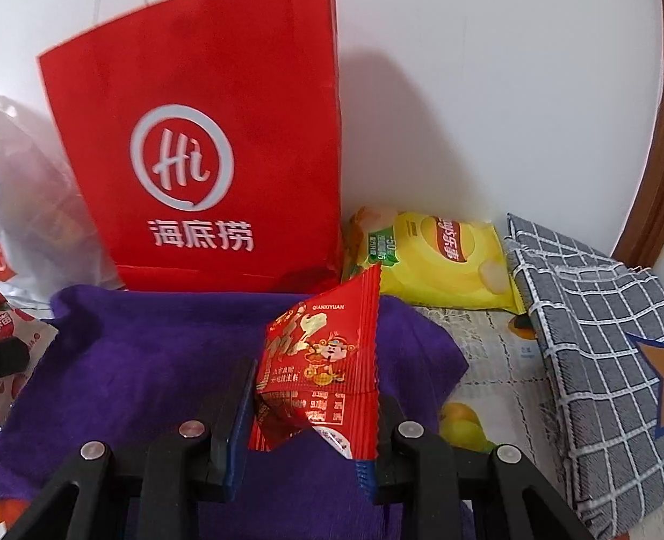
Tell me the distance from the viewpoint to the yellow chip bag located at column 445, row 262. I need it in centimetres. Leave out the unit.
29.7

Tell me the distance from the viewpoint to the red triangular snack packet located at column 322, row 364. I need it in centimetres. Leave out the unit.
8.4

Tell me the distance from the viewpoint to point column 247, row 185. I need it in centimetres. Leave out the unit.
21.5

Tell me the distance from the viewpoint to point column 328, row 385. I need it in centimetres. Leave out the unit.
7.9

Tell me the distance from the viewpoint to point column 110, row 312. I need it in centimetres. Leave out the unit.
27.0

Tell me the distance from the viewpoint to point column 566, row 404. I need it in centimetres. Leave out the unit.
18.4

